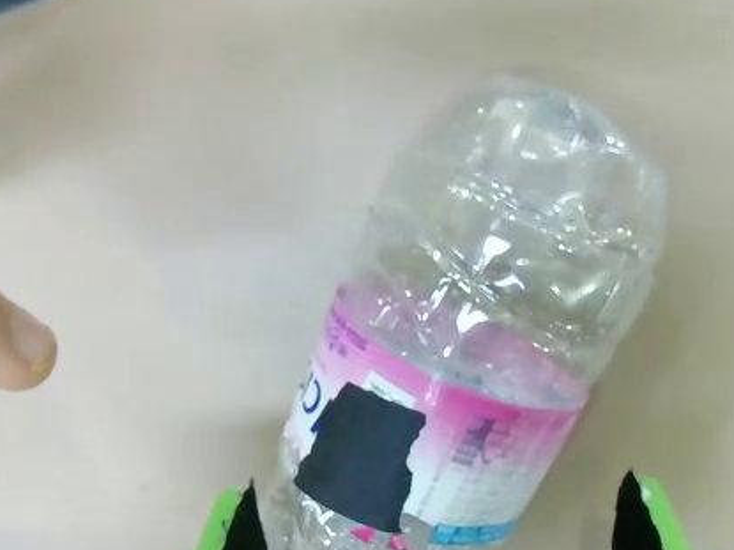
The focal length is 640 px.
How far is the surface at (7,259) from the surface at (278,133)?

Roughly 8.9 cm in a straight line.

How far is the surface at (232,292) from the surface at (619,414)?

Roughly 10.4 cm in a straight line.

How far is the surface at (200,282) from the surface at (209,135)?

Roughly 3.7 cm in a straight line.

